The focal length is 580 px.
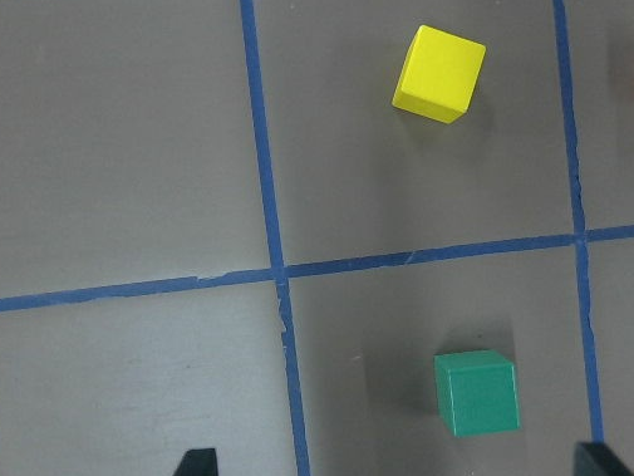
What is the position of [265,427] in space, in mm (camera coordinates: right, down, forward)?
(-40, 149, 457)

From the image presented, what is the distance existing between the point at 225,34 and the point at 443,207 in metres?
0.21

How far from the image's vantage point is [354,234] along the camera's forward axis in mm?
456

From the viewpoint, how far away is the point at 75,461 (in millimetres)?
455

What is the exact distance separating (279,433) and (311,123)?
9.61 inches

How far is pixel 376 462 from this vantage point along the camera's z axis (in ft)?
1.50

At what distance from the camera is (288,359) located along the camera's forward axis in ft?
1.50

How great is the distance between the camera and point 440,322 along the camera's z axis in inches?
18.02

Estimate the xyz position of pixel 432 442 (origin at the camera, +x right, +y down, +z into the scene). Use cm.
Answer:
(9.2, 16.4, 45.9)

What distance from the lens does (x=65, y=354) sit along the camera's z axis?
0.45 metres

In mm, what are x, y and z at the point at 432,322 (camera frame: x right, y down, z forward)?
(92, 67, 458)

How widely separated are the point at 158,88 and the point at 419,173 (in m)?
0.21

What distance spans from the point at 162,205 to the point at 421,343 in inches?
8.99

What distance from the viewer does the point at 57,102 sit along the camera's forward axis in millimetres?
450

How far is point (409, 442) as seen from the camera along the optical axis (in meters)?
0.46

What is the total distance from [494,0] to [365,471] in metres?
0.39

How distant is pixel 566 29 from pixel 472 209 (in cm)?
16.1

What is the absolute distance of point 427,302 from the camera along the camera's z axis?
457 millimetres
